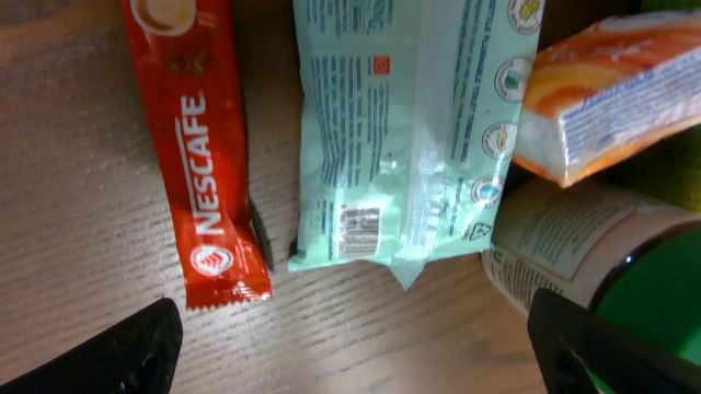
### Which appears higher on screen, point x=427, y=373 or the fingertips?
In the image, the fingertips appear higher than point x=427, y=373.

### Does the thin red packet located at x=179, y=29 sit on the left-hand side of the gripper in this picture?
Yep.

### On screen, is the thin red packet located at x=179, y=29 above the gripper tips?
Yep.

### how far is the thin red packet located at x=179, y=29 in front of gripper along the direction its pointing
The thin red packet located at x=179, y=29 is 39 millimeters ahead.

